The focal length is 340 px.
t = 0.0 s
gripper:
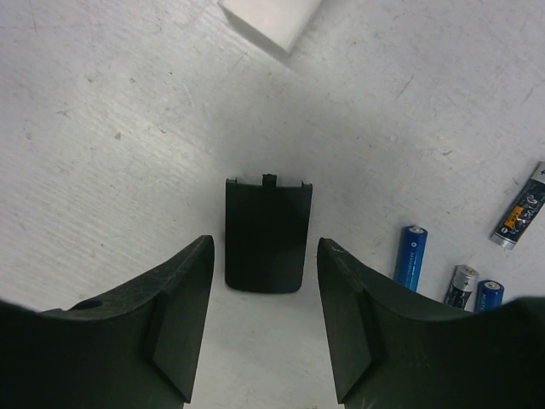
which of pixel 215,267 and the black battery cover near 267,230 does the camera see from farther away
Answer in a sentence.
Between pixel 215,267 and the black battery cover near 267,230, the more distant from the lens is pixel 215,267.
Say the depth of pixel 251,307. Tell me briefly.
Looking through the camera, pixel 251,307 is about 17.6 cm away.
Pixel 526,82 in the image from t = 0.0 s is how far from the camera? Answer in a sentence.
Measured from the camera, pixel 526,82 in the image from t = 0.0 s is 13.9 cm away.
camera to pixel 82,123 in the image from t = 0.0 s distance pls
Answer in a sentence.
The z-distance from the camera to pixel 82,123 in the image from t = 0.0 s is 14.5 cm.
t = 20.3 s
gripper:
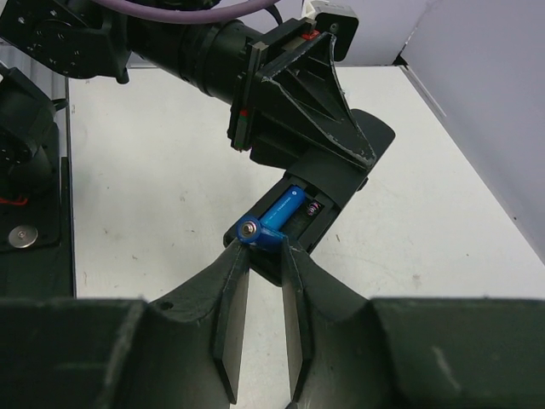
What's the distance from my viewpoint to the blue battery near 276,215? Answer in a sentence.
The distance between the camera and the blue battery near 276,215 comes out to 16.5 cm.
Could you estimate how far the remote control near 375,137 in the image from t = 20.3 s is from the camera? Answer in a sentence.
Measured from the camera, the remote control near 375,137 in the image from t = 20.3 s is 22.3 cm away.
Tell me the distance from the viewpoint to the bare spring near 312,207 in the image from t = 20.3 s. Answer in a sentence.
Measured from the camera, the bare spring near 312,207 in the image from t = 20.3 s is 17.6 cm away.
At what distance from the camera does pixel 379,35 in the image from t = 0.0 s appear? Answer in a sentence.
Pixel 379,35 in the image from t = 0.0 s sits 13.3 cm from the camera.
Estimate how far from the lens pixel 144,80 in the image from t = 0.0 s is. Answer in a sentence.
The camera is separated from pixel 144,80 in the image from t = 0.0 s by 13.9 cm.
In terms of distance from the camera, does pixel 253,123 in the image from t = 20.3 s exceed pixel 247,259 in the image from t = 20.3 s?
Yes.
